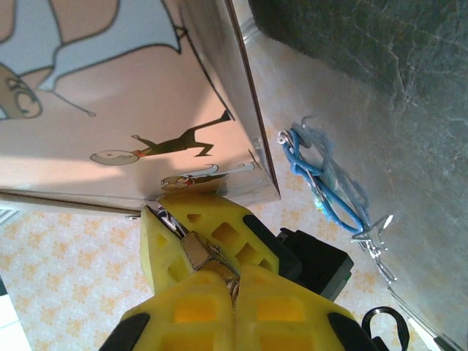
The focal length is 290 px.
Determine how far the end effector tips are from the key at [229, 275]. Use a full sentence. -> Measured from the fingertips, the key at [229, 275] is 1.0 cm away.
